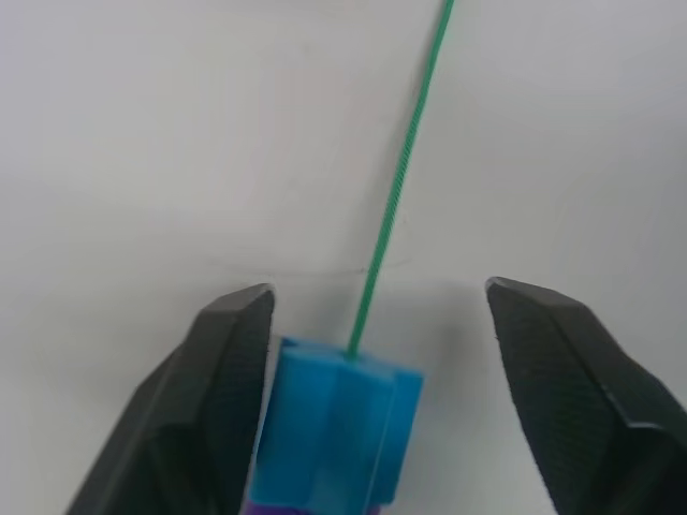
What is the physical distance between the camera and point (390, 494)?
0.084m

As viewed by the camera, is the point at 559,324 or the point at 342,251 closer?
the point at 559,324

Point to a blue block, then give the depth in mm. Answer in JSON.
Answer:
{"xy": [338, 424], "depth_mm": 81}

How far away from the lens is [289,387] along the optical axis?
8.3 cm

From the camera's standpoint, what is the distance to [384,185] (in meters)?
0.109

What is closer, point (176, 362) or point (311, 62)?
point (176, 362)

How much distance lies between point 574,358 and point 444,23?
92 millimetres

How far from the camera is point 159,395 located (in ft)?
0.199

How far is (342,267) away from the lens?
10.7 cm

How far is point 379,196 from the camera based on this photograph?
4.28 inches

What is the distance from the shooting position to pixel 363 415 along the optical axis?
8.0 cm

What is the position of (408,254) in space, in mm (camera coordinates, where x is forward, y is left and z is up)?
(108, -17, 0)

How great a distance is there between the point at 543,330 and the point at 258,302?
2.12 inches

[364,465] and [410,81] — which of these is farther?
[410,81]

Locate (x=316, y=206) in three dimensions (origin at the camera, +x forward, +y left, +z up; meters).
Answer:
(0.108, 0.007, 0.013)

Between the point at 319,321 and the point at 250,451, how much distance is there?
0.120ft

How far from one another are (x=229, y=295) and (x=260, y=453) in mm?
32

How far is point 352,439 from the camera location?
0.080 m
